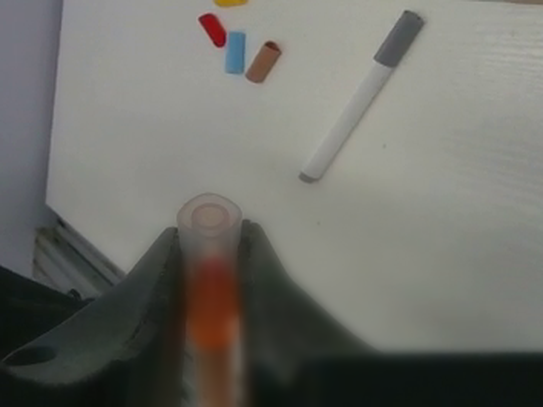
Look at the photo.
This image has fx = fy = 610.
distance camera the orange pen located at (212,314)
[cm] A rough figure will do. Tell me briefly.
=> Approximately 15 cm.
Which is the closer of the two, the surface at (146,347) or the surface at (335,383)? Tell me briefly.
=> the surface at (335,383)
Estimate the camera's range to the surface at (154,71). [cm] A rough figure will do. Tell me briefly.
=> It's roughly 55 cm from the lens.
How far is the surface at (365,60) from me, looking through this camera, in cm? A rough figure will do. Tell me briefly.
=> I'd estimate 35 cm.
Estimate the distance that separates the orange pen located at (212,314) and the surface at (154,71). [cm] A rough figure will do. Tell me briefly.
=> It comes to 44 cm.
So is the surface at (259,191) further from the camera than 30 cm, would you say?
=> Yes
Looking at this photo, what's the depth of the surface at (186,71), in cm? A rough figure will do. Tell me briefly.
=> I'd say 50 cm.
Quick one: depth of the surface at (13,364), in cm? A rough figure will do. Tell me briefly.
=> Approximately 7 cm.
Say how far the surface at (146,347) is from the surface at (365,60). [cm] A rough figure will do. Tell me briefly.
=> 30 cm or so.
